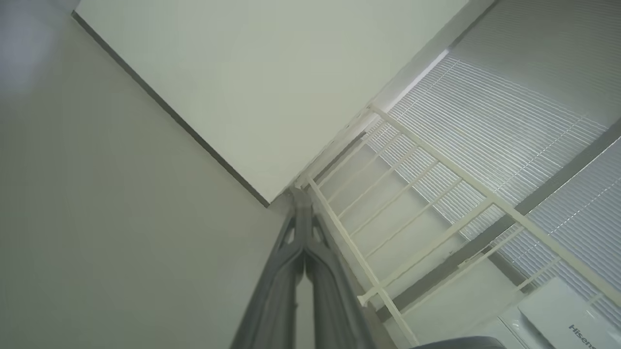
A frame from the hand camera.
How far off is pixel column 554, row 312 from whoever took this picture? ~0.382m
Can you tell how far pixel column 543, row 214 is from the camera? ~1.081m
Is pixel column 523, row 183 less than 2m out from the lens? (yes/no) Yes
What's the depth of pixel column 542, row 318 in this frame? ~0.386m
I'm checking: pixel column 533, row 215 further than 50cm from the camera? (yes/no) Yes
